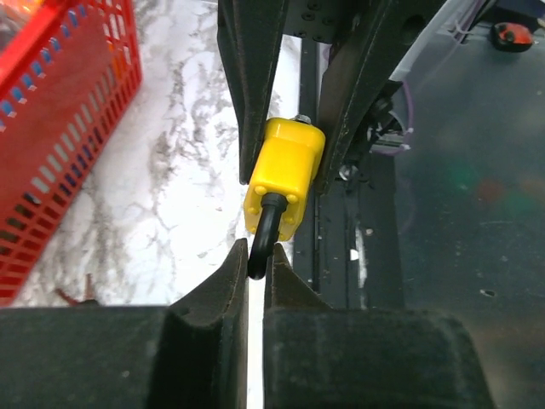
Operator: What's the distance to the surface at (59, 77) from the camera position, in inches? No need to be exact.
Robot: Looks like 13 inches.
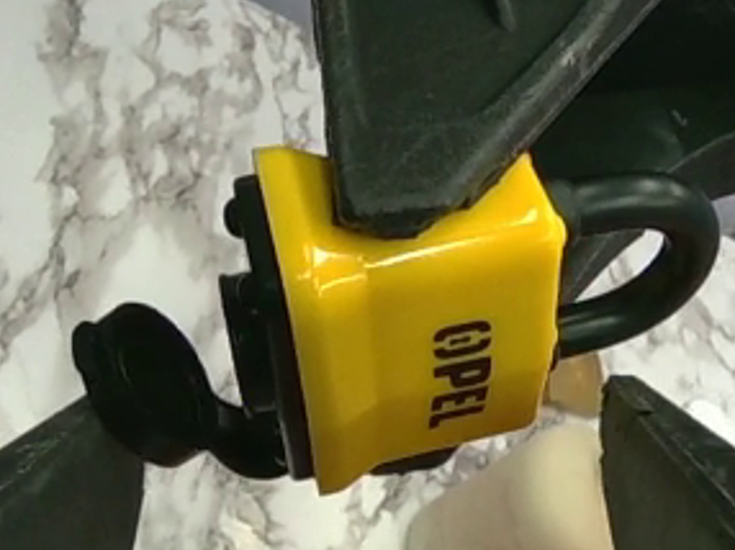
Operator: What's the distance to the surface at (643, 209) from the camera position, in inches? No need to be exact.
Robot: Looks like 5 inches.
